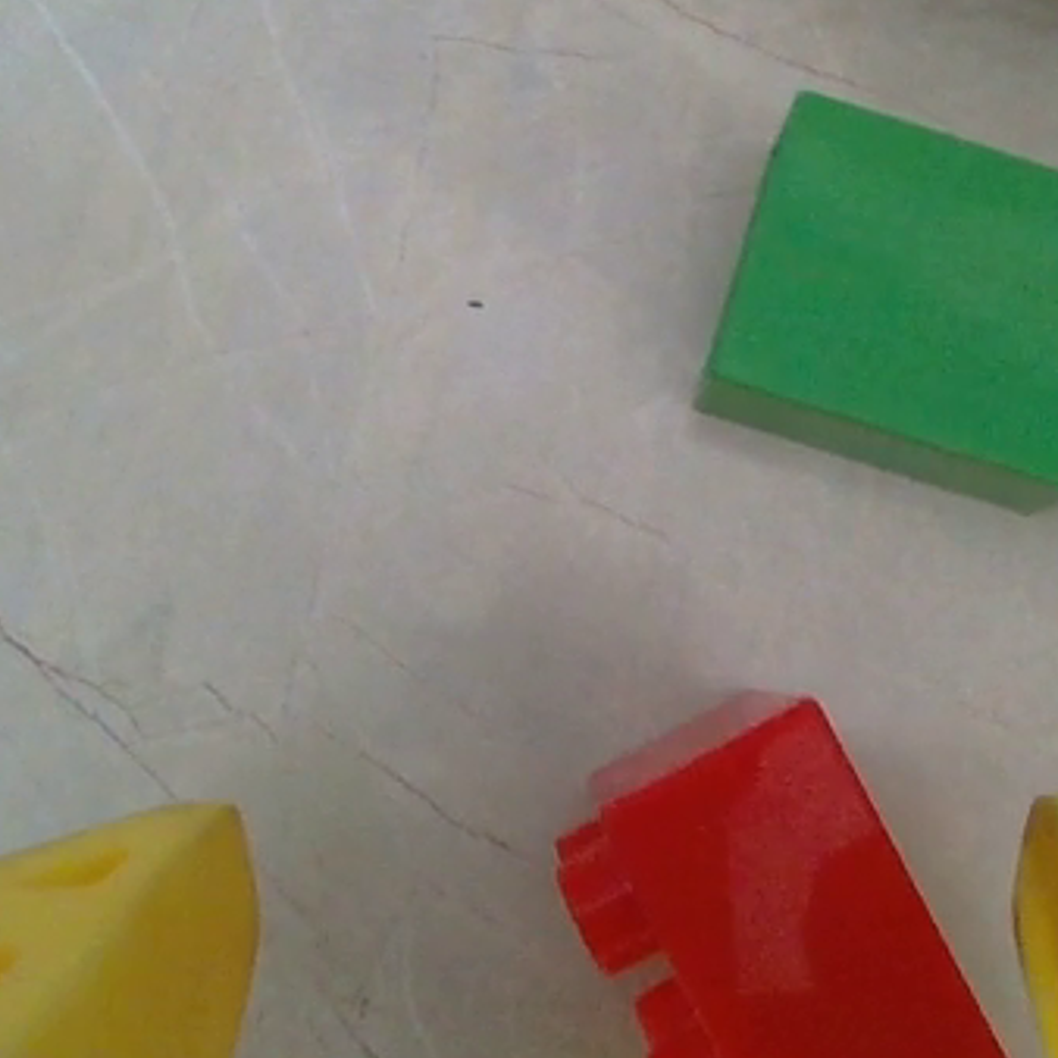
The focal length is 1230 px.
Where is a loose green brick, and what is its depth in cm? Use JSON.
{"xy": [928, 336], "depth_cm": 11.9}
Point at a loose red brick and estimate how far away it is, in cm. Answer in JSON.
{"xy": [780, 915], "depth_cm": 9.4}
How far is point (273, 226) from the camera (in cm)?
13.3
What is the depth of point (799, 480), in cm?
13.0
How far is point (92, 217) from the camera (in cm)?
13.2
